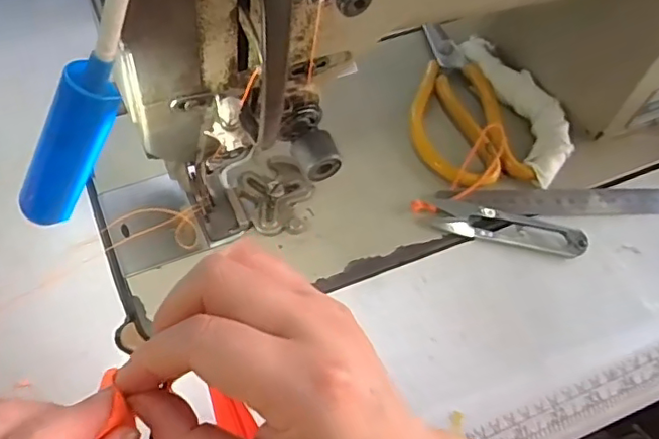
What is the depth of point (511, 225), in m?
0.376
